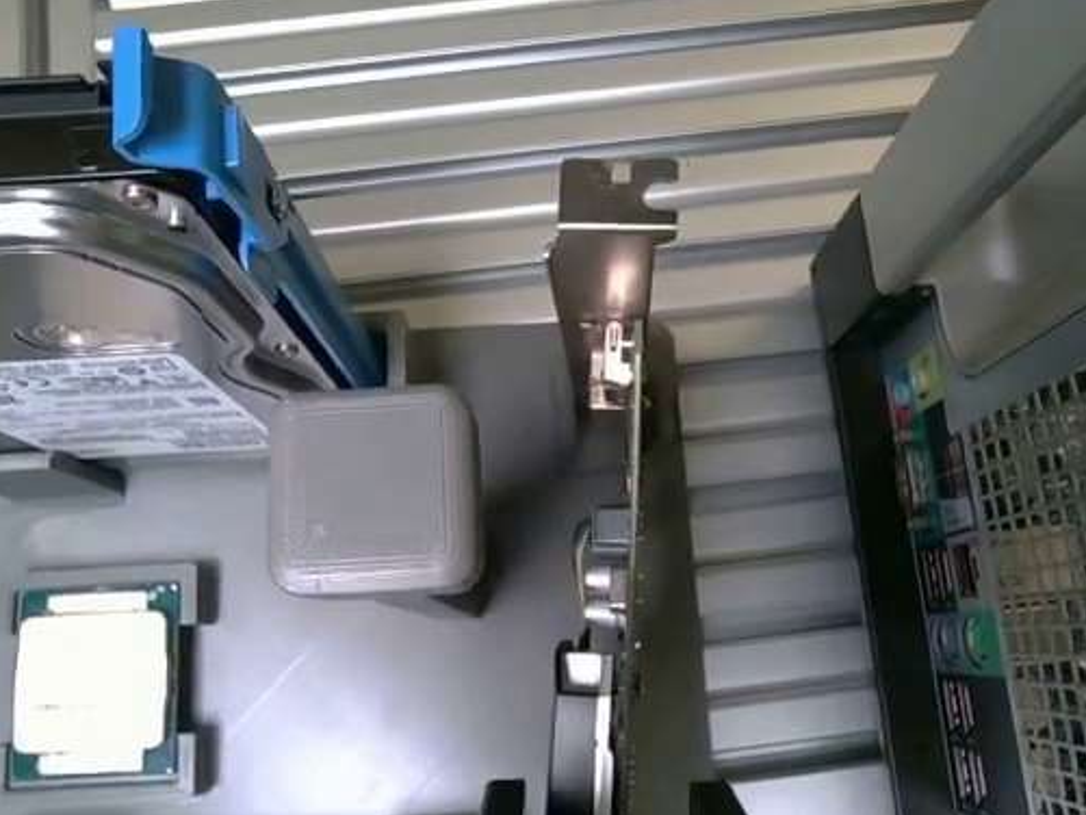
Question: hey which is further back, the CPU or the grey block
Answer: the CPU

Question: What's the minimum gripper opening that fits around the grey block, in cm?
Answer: roughly 2.8 centimetres

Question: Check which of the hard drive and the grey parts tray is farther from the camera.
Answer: the grey parts tray

